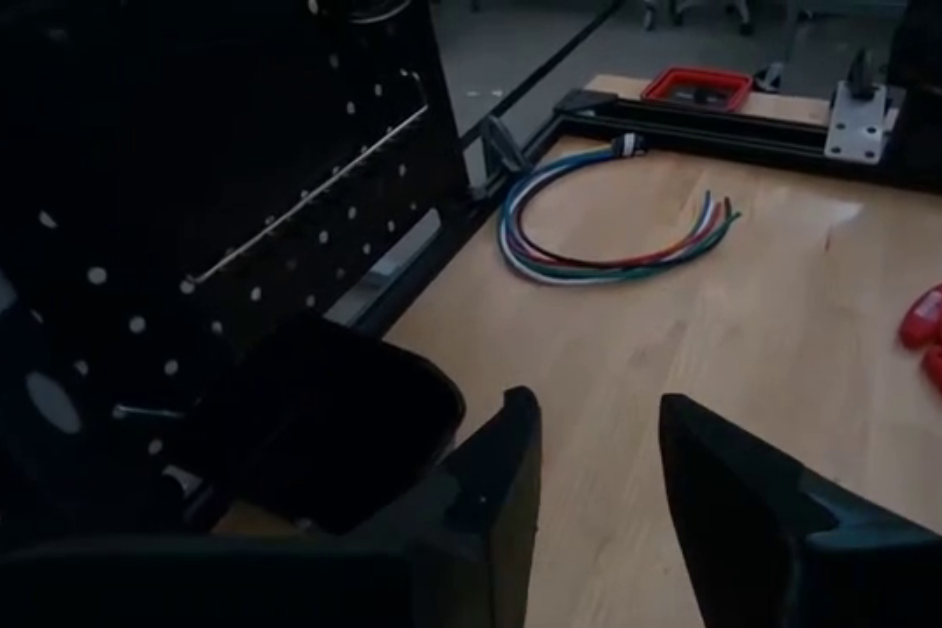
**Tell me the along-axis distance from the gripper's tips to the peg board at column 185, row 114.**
About 0.210 m, forward only.

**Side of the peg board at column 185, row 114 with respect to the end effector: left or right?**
The peg board at column 185, row 114? left.

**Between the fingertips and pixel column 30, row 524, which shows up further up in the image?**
The fingertips are further up in the image.

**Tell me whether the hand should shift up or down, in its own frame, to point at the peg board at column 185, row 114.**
Shift up.

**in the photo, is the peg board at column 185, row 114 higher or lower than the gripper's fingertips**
The peg board at column 185, row 114 is higher in the photo.

